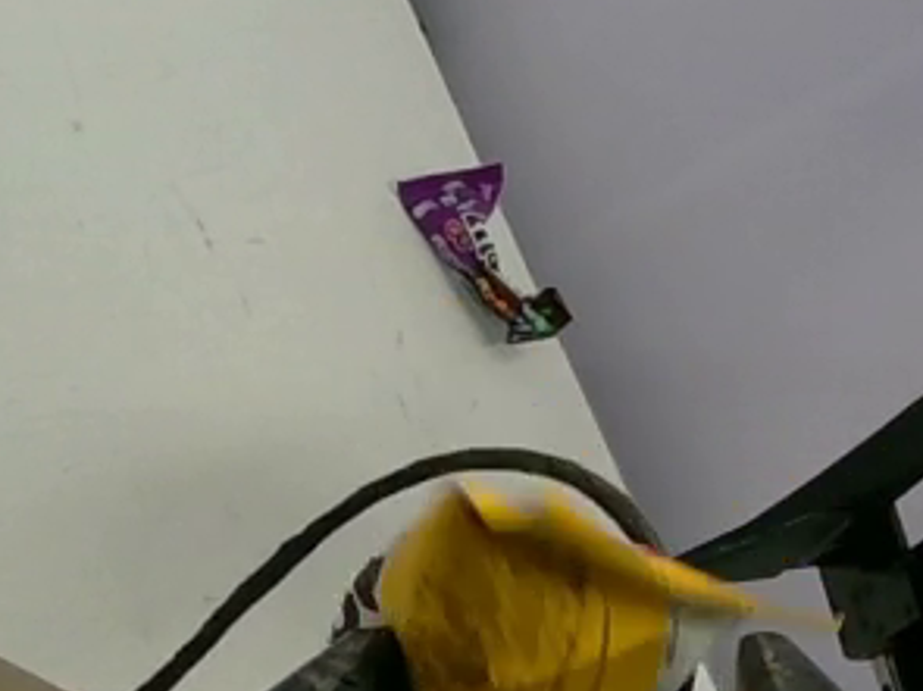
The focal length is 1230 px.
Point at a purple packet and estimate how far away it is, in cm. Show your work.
Position in the image: (448, 207)
Opposite edges: (446, 173), (524, 343)
Apparent size = √((524 - 446)² + (343 - 173)²) = 187 px
Real size ≈ 10.9 cm
Distance from the camera = focal length · real size / apparent size = 1230 · 10.9 / 187 = 71.7 cm
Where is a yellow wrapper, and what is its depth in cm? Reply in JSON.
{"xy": [545, 633], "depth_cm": 13.6}
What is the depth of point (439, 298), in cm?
71.4
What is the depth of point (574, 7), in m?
0.83
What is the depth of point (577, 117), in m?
0.84
